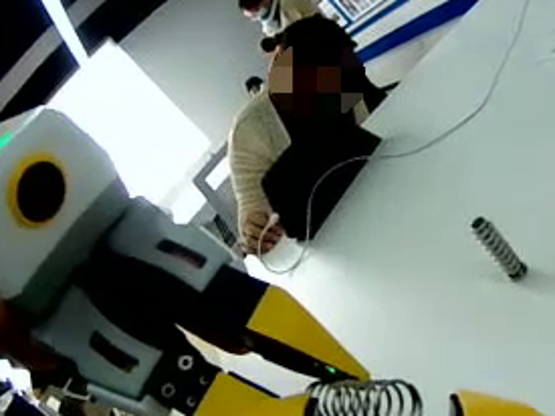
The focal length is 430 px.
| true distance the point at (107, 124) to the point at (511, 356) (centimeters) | 449.1 |
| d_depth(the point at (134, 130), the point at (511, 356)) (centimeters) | 401.3 |
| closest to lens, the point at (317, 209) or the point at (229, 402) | point at (229, 402) |
